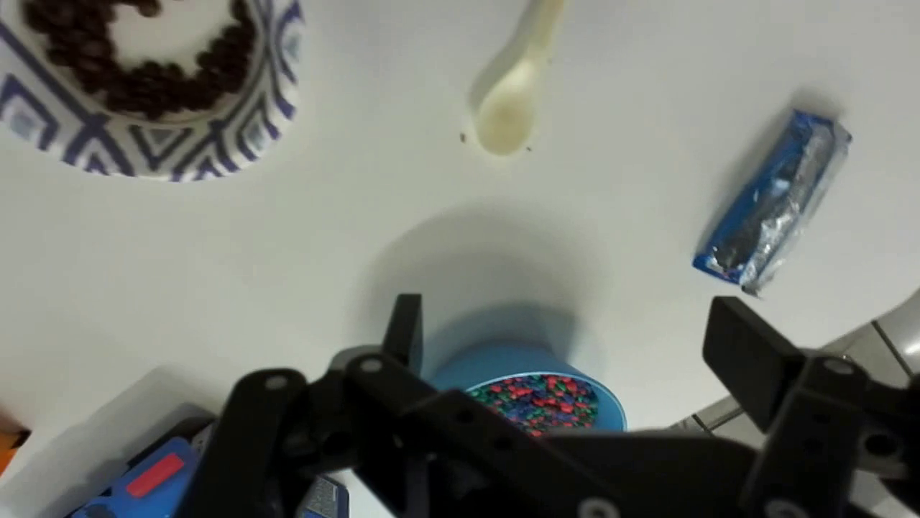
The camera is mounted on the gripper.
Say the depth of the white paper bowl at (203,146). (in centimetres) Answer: approx. 28 cm
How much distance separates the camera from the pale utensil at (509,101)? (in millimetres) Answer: approx. 318 mm
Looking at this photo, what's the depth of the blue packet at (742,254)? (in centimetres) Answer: approx. 40 cm
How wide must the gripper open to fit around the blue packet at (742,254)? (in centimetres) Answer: approx. 5 cm
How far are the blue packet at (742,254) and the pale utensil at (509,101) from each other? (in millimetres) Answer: approx. 217 mm
